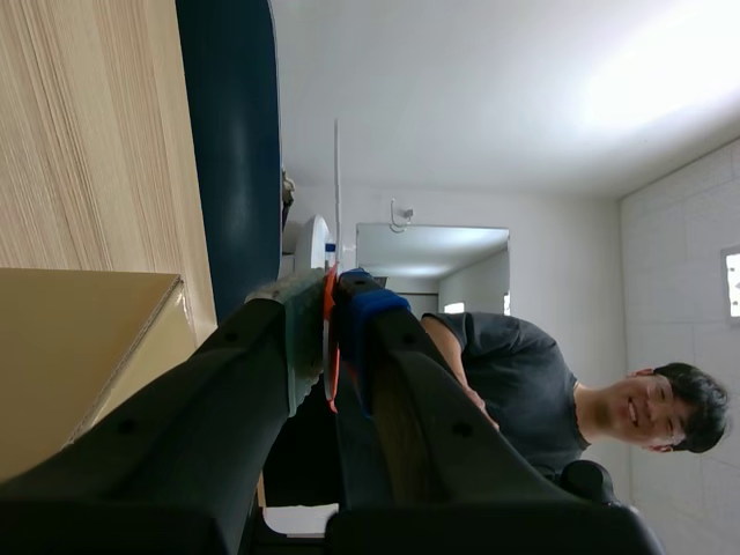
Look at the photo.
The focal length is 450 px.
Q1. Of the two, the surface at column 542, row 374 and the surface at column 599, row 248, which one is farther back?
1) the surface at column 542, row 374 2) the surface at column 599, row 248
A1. 2

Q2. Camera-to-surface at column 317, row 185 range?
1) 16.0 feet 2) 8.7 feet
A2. 2

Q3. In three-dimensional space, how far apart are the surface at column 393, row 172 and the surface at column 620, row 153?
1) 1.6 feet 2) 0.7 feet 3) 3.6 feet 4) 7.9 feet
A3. 3

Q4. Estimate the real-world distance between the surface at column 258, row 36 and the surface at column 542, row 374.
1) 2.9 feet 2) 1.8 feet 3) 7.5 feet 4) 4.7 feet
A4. 1

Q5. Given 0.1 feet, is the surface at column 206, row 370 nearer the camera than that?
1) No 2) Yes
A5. 1

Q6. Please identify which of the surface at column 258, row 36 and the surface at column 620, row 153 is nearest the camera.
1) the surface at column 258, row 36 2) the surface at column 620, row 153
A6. 1

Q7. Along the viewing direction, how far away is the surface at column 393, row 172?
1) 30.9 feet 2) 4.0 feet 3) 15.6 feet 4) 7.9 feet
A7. 4

